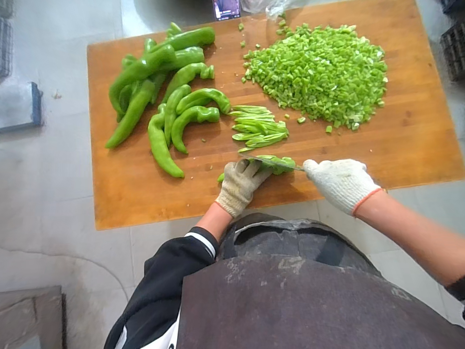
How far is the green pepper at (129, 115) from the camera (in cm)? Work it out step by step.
Opposite edges: (150, 81), (112, 148)
True size: about 20.6 cm
Size in the image = sqrt((150 - 112)^2 + (148 - 81)^2) = 77 px
Focal length: about 210 px
Distance = focal length * true size / size in the image = 210 * 20.6 / 77 = 56.2 cm
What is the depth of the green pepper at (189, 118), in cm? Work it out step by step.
Opposite edges: (216, 107), (176, 149)
True size: about 15.2 cm
Size in the image = sqrt((216 - 176)^2 + (149 - 107)^2) = 58 px
Distance = focal length * true size / size in the image = 210 * 15.2 / 58 = 55.0 cm
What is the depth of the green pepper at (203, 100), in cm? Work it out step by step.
Opposite edges: (176, 106), (231, 105)
True size: about 14.4 cm
Size in the image = sqrt((231 - 176)^2 + (106 - 105)^2) = 55 px
Distance = focal length * true size / size in the image = 210 * 14.4 / 55 = 55.0 cm
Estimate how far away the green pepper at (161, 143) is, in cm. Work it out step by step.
Opposite edges: (160, 104), (180, 178)
True size: about 20.2 cm
Size in the image = sqrt((180 - 160)^2 + (178 - 104)^2) = 77 px
Distance = focal length * true size / size in the image = 210 * 20.2 / 77 = 55.1 cm
